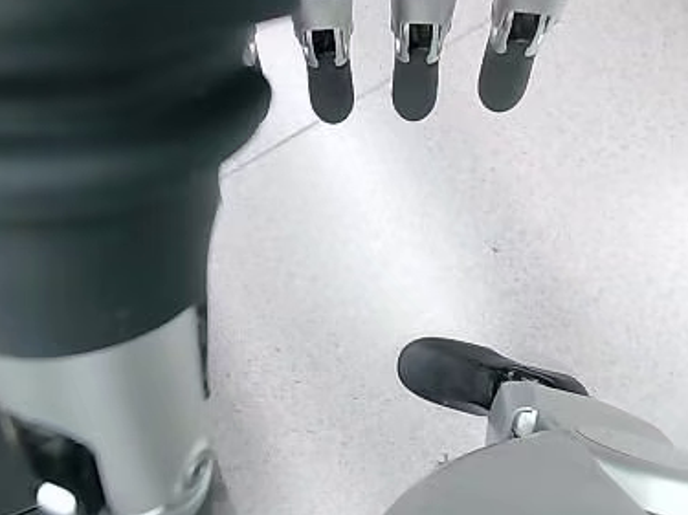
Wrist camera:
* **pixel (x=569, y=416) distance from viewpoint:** 34.6 cm
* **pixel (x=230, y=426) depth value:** 64.6 cm
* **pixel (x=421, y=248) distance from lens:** 62.0 cm
